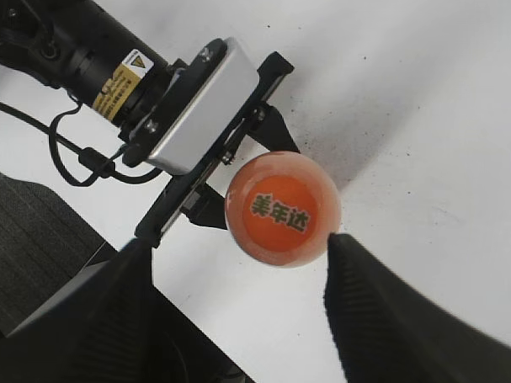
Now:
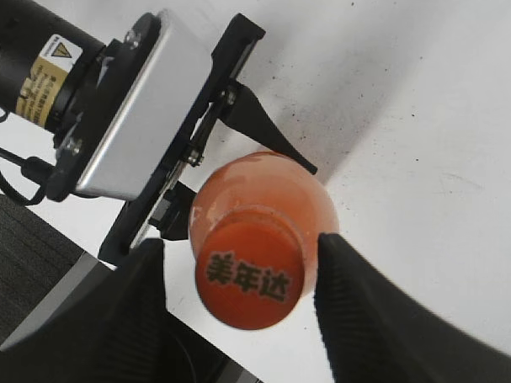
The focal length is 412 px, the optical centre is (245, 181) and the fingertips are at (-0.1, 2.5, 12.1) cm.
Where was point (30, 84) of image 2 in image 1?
[111, 83]
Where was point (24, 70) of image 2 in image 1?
[108, 72]
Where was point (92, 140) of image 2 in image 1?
[165, 123]
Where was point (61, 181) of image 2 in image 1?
[137, 151]
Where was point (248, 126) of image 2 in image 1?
[272, 140]
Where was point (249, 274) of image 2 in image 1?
[281, 210]
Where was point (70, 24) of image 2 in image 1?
[145, 44]
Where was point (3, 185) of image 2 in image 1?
[62, 169]
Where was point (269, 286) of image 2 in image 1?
[294, 220]
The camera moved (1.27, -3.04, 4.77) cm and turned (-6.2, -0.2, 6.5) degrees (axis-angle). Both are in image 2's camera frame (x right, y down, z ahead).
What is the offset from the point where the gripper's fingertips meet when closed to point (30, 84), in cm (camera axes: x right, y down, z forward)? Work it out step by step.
Match in image 1: (111, 83)
Lens distortion: small
With the camera's turn undone = (111, 83) rotated by (6.2, 0.2, -6.5) degrees = (95, 51)
Parallax in x = 95 - 30 = 65 px
Pixels from centre = 95 - 245 = -150 px
Depth = (focal length × move right - pixels from centre × move ahead) / parallax = (412 × 1.27 - (-150) × 4.77) / 65 = (523.24 - (-715.5)) / 65 = 1238.74 / 65 = 19.1 cm
Right of the camera ≈ -9.8 cm
Down from the camera ≈ -4.4 cm
Offset = (right, down, depth) - fingertips = (-9.8, -4.4, 19.1) - (-0.1, 2.5, 12.1) = (-9.7, -6.9, 7.0) cm
Between the fingers? no
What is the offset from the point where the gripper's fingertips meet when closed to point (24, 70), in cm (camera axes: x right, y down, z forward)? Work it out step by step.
Match in image 1: (108, 72)
Lens distortion: small
With the camera's turn undone = (108, 72) rotated by (6.2, 0.2, -6.5) degrees = (91, 40)
Parallax in x = 91 - 24 = 67 px
Pixels from centre = 91 - 245 = -154 px
Depth = (focal length × move right - pixels from centre × move ahead) / parallax = (412 × 1.27 - (-154) × 4.77) / 67 = (523.24 - (-734.58)) / 67 = 1257.82 / 67 = 18.8 cm
Right of the camera ≈ -9.9 cm
Down from the camera ≈ -5.0 cm
Offset = (right, down, depth) - fingertips = (-9.9, -5.0, 18.8) - (-0.1, 2.5, 12.1) = (-9.8, -7.5, 6.7) cm
Between the fingers? no
